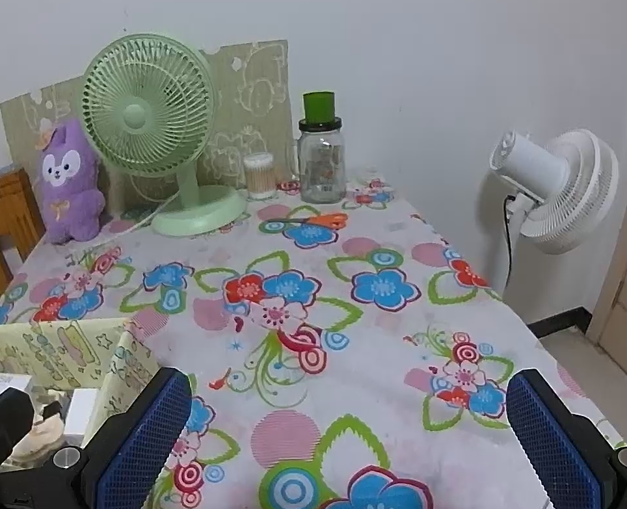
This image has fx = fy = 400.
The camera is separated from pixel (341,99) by 73.8cm.
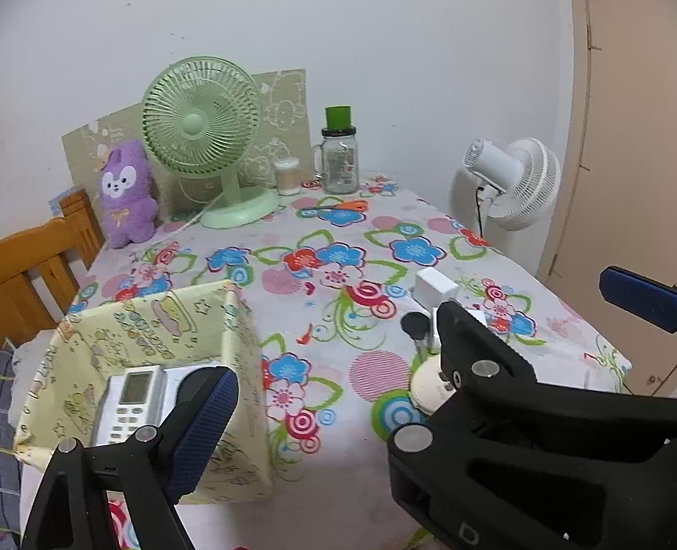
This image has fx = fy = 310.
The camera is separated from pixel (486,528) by 3.3cm.
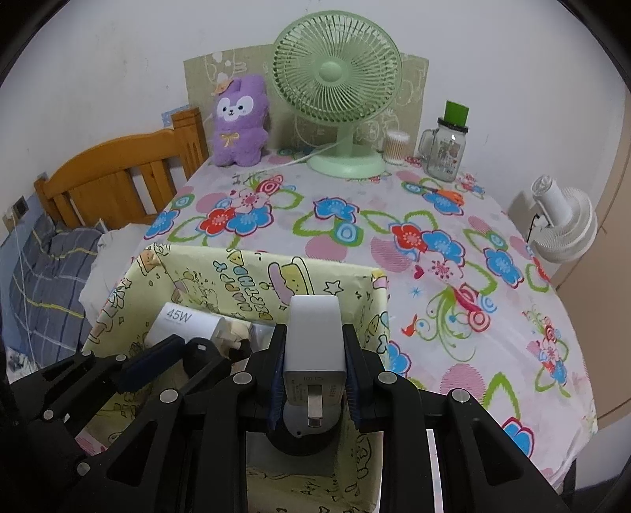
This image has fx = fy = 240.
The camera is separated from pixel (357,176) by 44.4cm.
